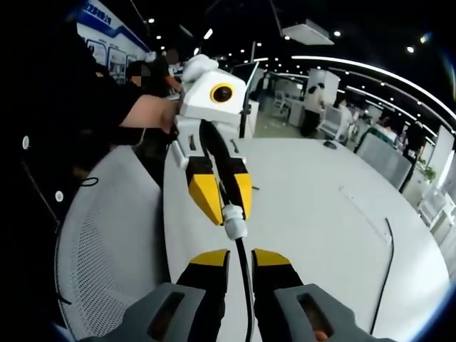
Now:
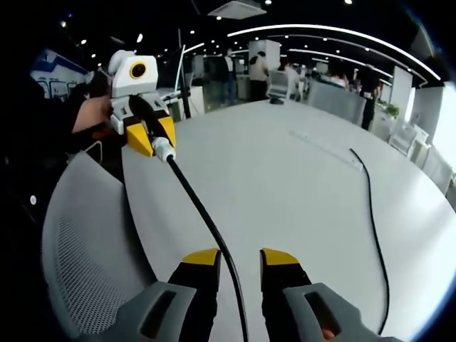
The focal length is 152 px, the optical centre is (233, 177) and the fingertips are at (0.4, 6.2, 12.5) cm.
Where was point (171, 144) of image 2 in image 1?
[244, 216]
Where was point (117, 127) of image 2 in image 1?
[180, 163]
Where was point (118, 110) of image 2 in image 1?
[185, 137]
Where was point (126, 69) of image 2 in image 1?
[207, 87]
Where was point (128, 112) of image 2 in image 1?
[198, 148]
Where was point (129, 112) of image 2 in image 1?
[198, 149]
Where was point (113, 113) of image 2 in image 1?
[177, 140]
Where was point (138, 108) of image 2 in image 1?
[211, 147]
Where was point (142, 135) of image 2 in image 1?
[212, 193]
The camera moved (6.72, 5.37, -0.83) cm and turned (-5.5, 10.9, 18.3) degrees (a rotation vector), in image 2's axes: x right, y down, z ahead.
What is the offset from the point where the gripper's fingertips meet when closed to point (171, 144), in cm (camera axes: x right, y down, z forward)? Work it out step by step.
In image 1: (244, 216)
Lens distortion: too large to triangulate
Depth by eye ≈ 15.7 cm
Right of the camera ≈ -7.0 cm
Down from the camera ≈ -3.7 cm
Offset = (right, down, depth) - fingertips = (-7.0, -3.7, 15.7) - (0.4, 6.2, 12.5) = (-7.4, -9.9, 3.2) cm
Between the fingers? no
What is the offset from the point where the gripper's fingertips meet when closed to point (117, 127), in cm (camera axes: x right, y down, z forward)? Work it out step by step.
In image 1: (180, 163)
Lens distortion: too large to triangulate
Depth by eye ≈ 14.0 cm
Right of the camera ≈ -14.4 cm
Down from the camera ≈ -6.3 cm
Offset = (right, down, depth) - fingertips = (-14.4, -6.3, 14.0) - (0.4, 6.2, 12.5) = (-14.8, -12.5, 1.5) cm
Between the fingers? no
